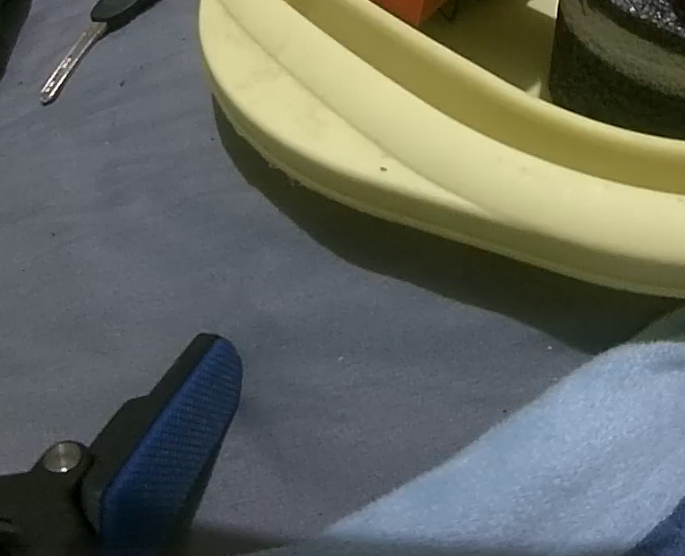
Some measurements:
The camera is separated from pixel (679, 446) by 8.5 centimetres.
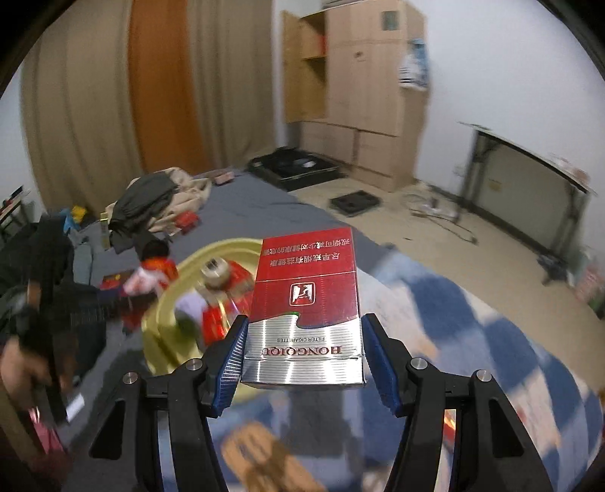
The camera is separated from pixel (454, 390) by 6.0 centimetres.
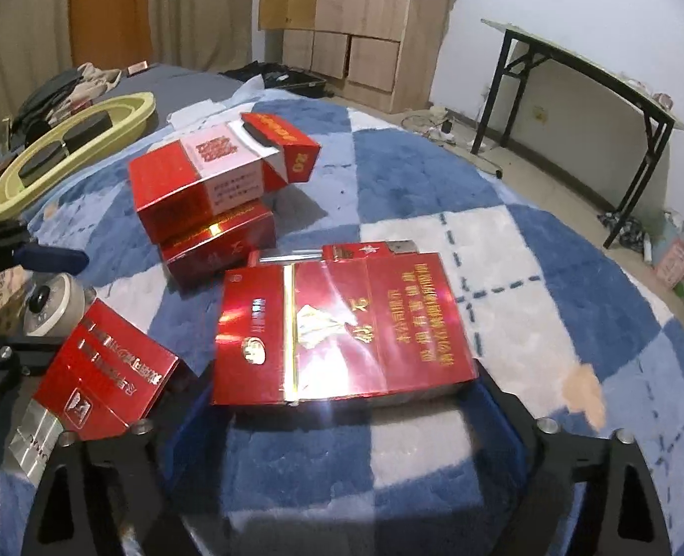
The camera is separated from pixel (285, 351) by 9.7 centimetres.
